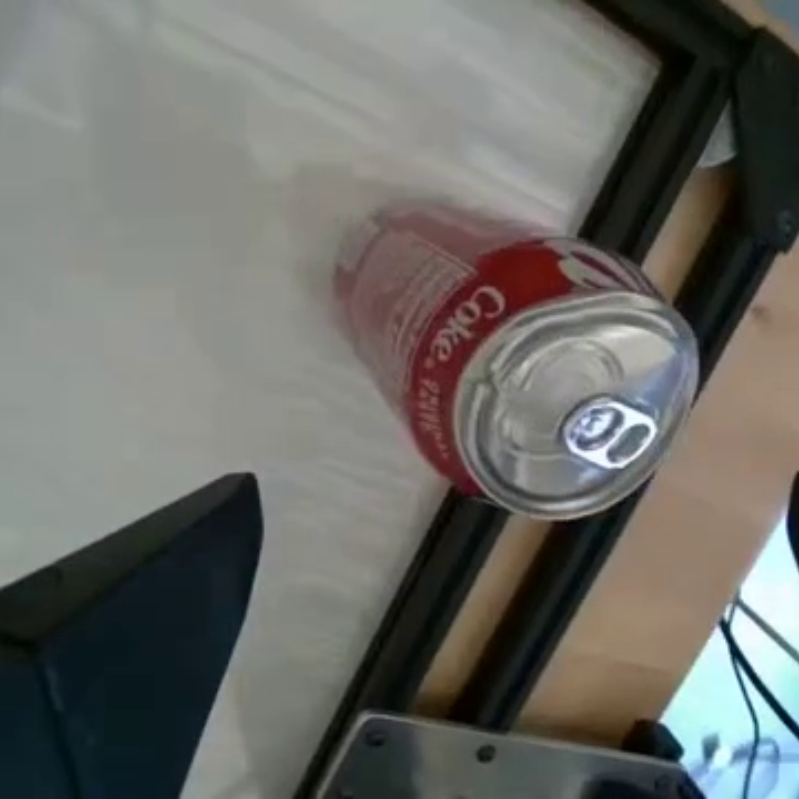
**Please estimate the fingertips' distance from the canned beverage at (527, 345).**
0.043 metres

